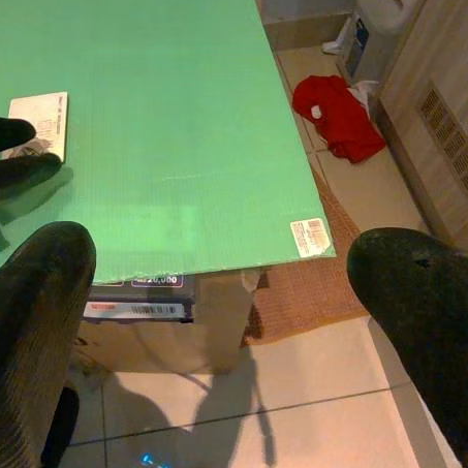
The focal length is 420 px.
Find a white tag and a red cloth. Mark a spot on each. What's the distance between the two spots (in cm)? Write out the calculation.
White tag: pixel (311, 237), depth ≈ 29.7 cm
Red cloth: pixel (345, 127), depth ≈ 98.3 cm
Gap across the image ≈ 35.9 cm
Depth gap = 98.3 - 29.7 = 68.6 cm
Straight-line distance = √(gap across the image² + depth gap²) = √(35.9² + 68.6²) = 77.4 cm
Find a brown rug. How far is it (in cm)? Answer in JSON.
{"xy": [304, 295], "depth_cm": 85.9}
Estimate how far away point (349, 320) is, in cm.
83.8
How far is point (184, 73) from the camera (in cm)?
38.1
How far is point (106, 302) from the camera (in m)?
0.283
